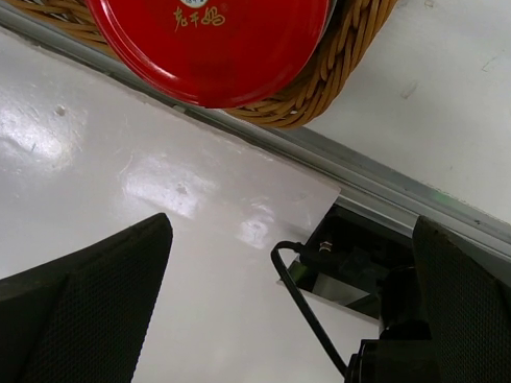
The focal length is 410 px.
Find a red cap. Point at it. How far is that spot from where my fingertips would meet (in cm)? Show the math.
Where the fingertips would meet: at (290, 224), depth ≈ 14.9 cm
Red cap: at (214, 9), depth ≈ 10.2 cm
Ahead = object depth - fingertip depth = 10.2 - 14.9 = -4.7 cm
Right of the fingertips ≈ -1.7 cm
Down from the fingertips ≈ -5.9 cm
Distance = √(ahead² + right² + down²) = √((-4.7)² + (-1.7)² + (-5.9)²) = 7.7 cm
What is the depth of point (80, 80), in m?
0.29
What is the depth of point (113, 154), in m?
0.33
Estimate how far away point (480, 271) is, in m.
0.09
